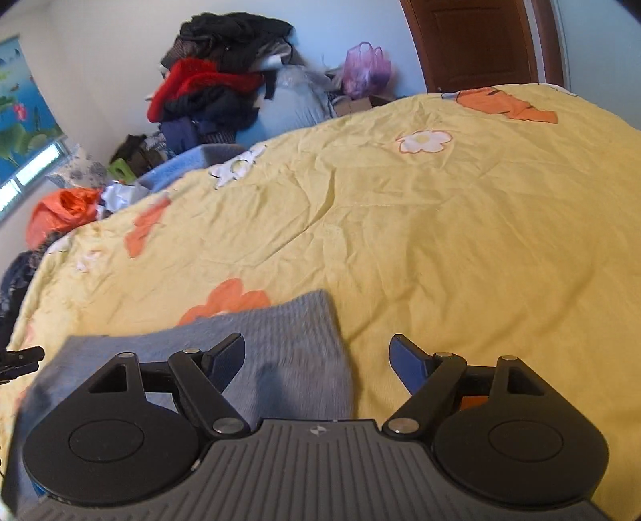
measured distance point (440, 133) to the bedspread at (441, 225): 6.3 inches
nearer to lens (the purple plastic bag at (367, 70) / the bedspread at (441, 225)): the bedspread
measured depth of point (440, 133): 11.5 inches
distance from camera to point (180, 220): 15.3 inches
